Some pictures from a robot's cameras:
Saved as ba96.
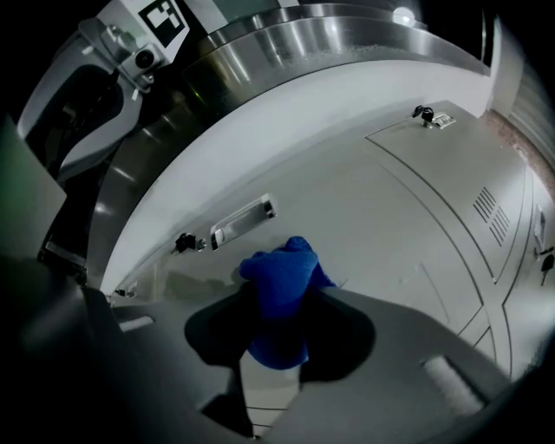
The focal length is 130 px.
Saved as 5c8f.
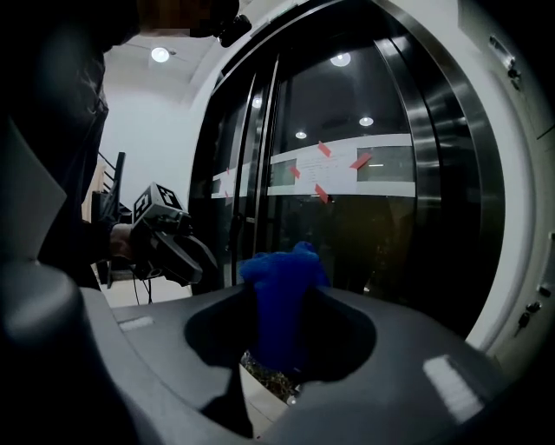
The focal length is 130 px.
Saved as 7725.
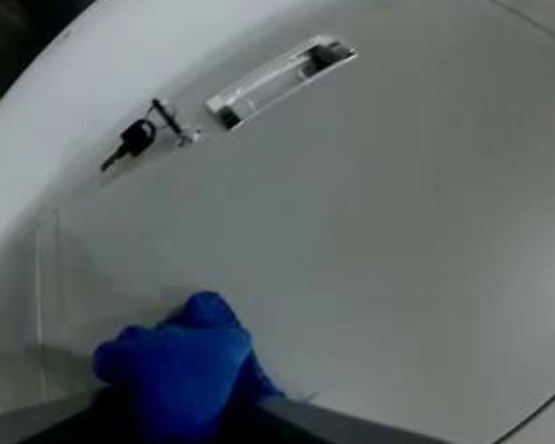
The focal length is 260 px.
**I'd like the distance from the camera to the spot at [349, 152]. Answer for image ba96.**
~16.0 cm

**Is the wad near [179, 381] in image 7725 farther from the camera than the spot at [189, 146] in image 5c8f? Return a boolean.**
false

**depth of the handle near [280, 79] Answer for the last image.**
~18.5 cm

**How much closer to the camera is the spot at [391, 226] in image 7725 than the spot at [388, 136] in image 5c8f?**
21.9 cm

